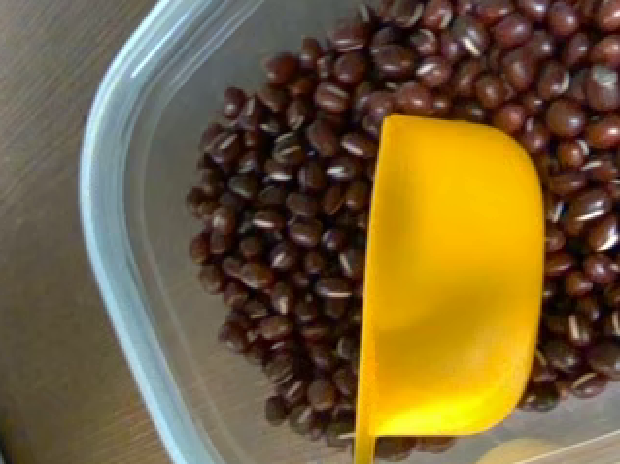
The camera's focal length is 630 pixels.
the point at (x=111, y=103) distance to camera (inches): 5.5
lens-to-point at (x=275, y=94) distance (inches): 5.7
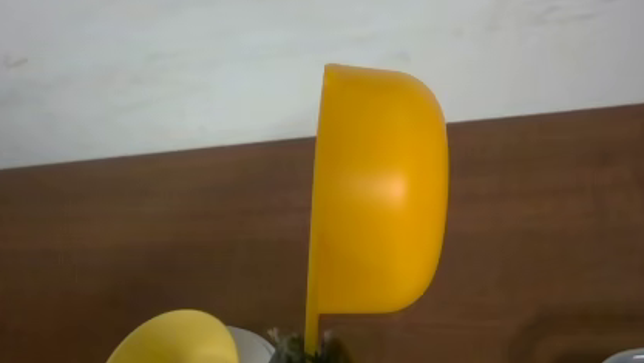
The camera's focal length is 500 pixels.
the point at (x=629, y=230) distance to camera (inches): 17.0
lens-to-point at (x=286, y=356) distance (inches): 3.2
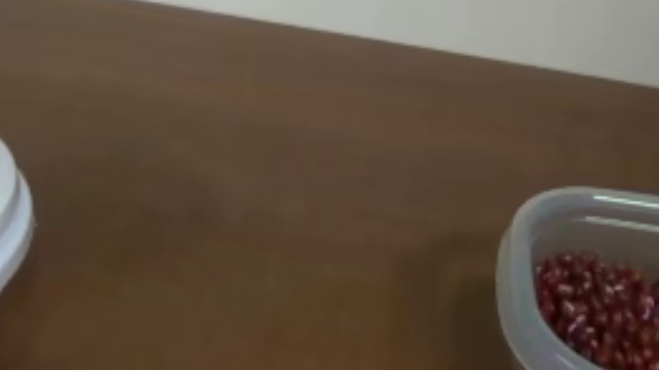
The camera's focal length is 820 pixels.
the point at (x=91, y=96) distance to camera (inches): 20.0
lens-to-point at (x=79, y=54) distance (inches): 21.9
